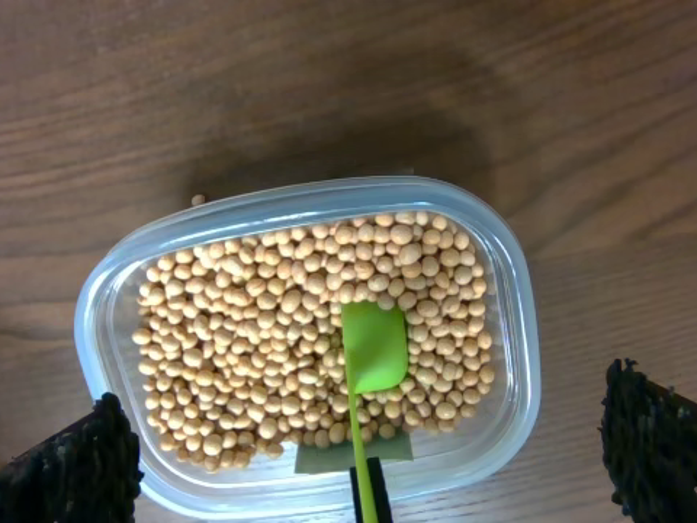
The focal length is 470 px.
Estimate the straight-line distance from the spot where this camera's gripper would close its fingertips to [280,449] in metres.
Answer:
0.113

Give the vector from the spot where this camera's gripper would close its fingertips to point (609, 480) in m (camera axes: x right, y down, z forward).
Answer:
(0.046, 0.005, -0.012)

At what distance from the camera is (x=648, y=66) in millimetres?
204

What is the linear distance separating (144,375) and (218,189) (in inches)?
3.55

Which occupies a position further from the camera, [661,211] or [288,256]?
[661,211]

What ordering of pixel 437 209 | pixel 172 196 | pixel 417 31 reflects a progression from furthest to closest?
pixel 172 196, pixel 417 31, pixel 437 209

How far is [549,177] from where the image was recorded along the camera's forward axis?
0.713 feet

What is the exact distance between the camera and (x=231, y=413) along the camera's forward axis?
197 millimetres

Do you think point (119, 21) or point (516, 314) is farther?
point (119, 21)

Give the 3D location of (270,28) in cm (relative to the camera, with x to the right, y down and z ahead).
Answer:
(-3.4, -10.3, 20.7)

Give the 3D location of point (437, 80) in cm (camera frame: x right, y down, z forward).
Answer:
(4.0, -8.1, 20.9)

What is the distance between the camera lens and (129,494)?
9.8 centimetres

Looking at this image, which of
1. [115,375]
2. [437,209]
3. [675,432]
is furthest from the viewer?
[115,375]

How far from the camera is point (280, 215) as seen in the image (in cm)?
16.0

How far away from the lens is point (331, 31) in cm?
20.6

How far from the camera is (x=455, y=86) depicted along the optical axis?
20.9 cm

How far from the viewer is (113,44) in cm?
21.1

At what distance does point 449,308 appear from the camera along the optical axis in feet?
0.577

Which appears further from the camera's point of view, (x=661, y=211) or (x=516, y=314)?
(x=661, y=211)

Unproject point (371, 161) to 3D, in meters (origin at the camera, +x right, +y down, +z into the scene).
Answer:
(0.011, -0.046, 0.219)

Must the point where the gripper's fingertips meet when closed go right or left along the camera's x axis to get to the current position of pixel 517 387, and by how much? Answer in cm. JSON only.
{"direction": "right", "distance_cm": 6.1}

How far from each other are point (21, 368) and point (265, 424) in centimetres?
15.2

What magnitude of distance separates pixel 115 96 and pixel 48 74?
0.032 metres

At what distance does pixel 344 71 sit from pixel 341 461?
16.7 cm

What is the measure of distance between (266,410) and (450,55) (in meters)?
0.172

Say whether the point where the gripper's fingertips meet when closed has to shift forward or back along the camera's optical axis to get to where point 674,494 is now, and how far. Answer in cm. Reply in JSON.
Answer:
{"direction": "back", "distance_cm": 3.0}

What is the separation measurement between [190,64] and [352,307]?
0.132 meters
